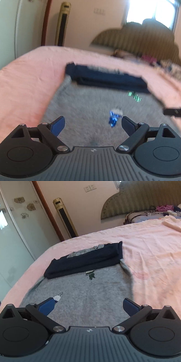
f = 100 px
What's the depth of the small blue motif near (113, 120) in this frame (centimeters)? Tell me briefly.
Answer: 24.2cm, roughly.
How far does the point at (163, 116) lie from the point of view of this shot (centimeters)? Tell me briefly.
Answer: Maybe 29.0cm.
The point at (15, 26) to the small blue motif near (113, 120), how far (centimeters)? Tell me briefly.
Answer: About 97.6cm.
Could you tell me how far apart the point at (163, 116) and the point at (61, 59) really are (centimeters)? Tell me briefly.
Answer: Straight line: 52.9cm.
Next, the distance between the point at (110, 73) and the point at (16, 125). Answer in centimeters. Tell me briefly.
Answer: About 41.4cm, straight-line.
